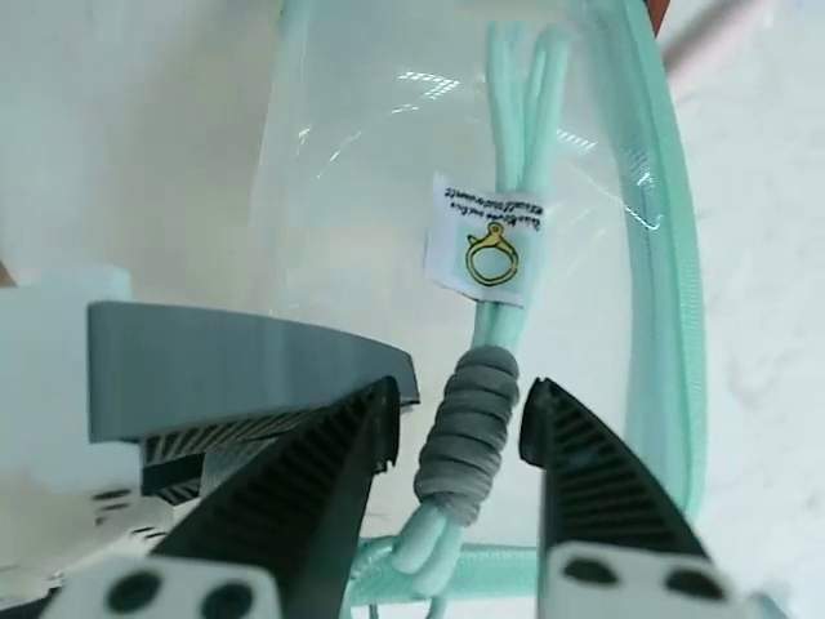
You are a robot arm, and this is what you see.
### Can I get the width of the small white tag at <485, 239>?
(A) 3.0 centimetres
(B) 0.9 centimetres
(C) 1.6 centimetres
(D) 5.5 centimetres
A

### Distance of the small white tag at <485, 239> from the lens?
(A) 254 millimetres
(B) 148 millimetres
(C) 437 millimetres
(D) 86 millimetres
B

